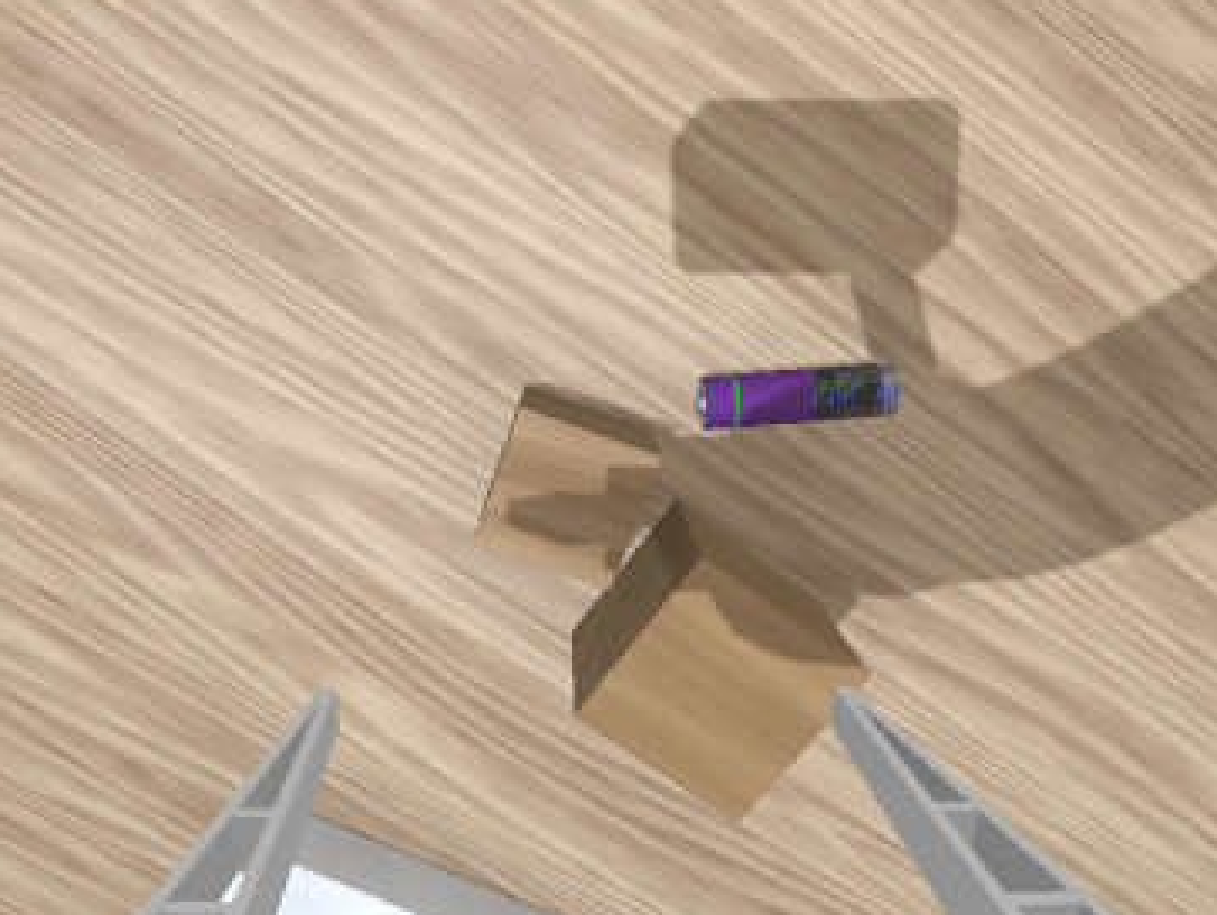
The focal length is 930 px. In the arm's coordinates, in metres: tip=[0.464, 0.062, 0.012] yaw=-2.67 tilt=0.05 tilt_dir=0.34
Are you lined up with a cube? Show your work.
Cube: pixel (569, 489)
Going straight down, the gripper lands at: (574, 511)
Offset right in the picture: about -0.002 m
Offset up in the picture: about 0.005 m
Picture right, in the arm's axes = (cos(yaw), sin(yaw)) = (cos(-2.67), sin(-2.67)) = (-0.891, -0.454)
Picture up, in the arm's axes = (-sin(yaw), cos(yaw)) = (0.454, -0.891)
Move = offset right * picture right + offset up * picture up = -0.002 * (-0.891, -0.454) + 0.005 * (0.454, -0.891) = (0.004, -0.004) m
Target = tip + move = (0.464, 0.062) + (0.004, -0.004) = (0.468, 0.058) m
Length of the move = sqrt(0.004^2 + (-0.004)^2) = 0.006 m
Lined up (within 0.02 m)? 0.006 < 0.02, so yes
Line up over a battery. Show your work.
Battery: pixel (798, 395)
Going straight down, the gripper lands at: (574, 511)
Offset right in the picture: about 0.057 m
Offset up in the picture: about 0.025 m
Picture right, in the arm's axes = (cos(yaw), sin(yaw)) = (cos(-2.67), sin(-2.67)) = (-0.891, -0.454)
Picture up, in the arm's axes = (-sin(yaw), cos(yaw)) = (0.454, -0.891)
Move = offset right * picture right + offset up * picture up = 0.057 * (-0.891, -0.454) + 0.025 * (0.454, -0.891) = (-0.039, -0.048) m
Target = tip + move = (0.464, 0.062) + (-0.039, -0.048) = (0.425, 0.014) m
Length of the move = sqrt((-0.039)^2 + (-0.048)^2) = 0.062 m
Lined up already (within 0.02 m)? 0.062 >= 0.02, so no
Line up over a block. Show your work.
Block: pixel (707, 664)
Going straight down, the gripper lands at: (574, 511)
Offset right in the picture: about 0.031 m
Offset up in the picture: about -0.034 m
Picture right, in the arm's axes = (cos(yaw), sin(yaw)) = (cos(-2.67), sin(-2.67)) = (-0.891, -0.454)
Picture up, in the arm's axes = (-sin(yaw), cos(yaw)) = (0.454, -0.891)
Move = offset right * picture right + offset up * picture up = 0.031 * (-0.891, -0.454) + (-0.034) * (0.454, -0.891) = (-0.043, 0.016) m
Target = tip + move = (0.464, 0.062) + (-0.043, 0.016) = (0.421, 0.078) m
Length of the move = sqrt((-0.043)^2 + 0.016^2) = 0.046 m
Lined up already (within 0.02 m)? 0.046 >= 0.02, so no
